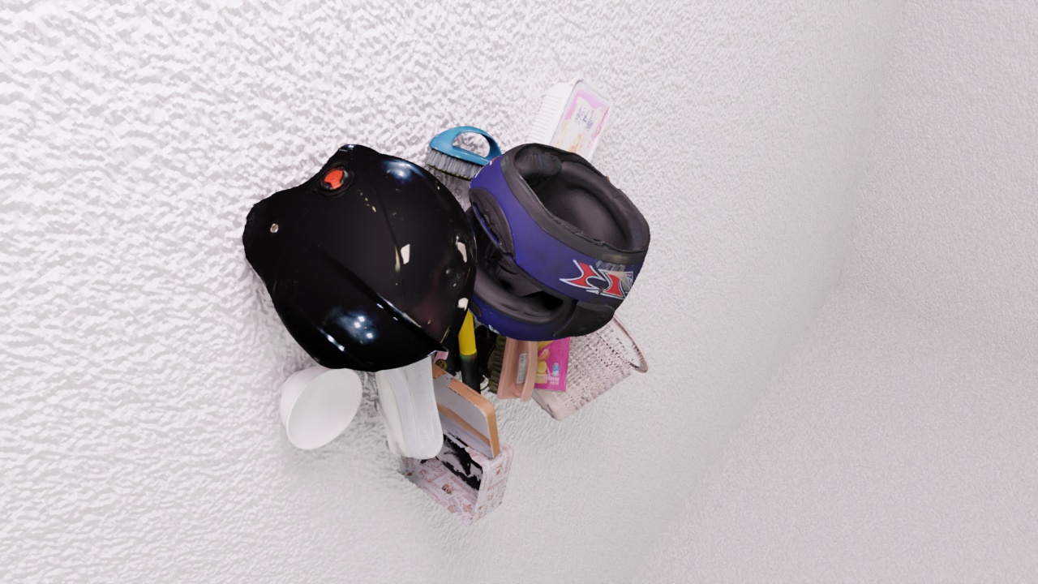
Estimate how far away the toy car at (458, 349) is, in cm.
120.0
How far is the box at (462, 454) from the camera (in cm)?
117.9
